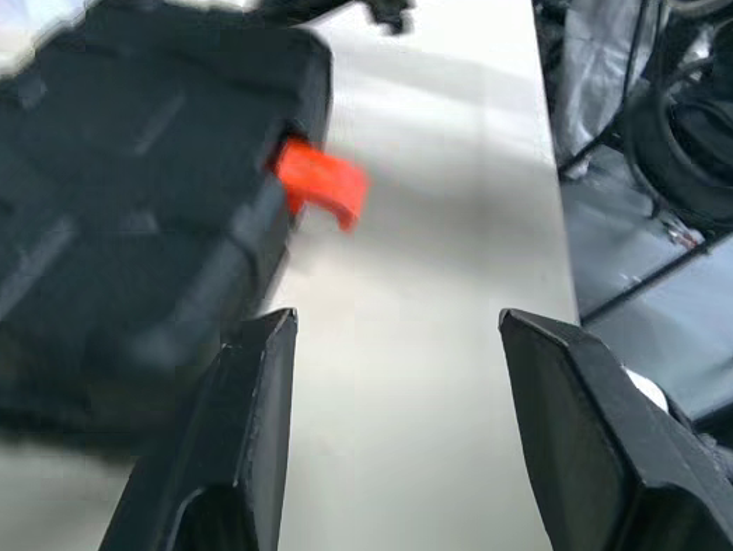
Prompt: How much distance separates the camera from pixel <512, 323>? Round it.
Response: ~10 centimeters

Prompt: Calculate the distance from pixel <59, 467> to pixel <222, 398>. Round it.
Response: ~14 centimeters

Prompt: distance from pixel <707, 203> to pixel <512, 323>? Round it.
Response: ~118 centimeters

Prompt: Order pixel <258, 369> and pixel <707, 203> by distance to the camera: which is closest?
Response: Pixel <258, 369>

Prompt: Out of pixel <222, 398> and pixel <59, 467>, which one is the farther away?
Response: Pixel <59, 467>

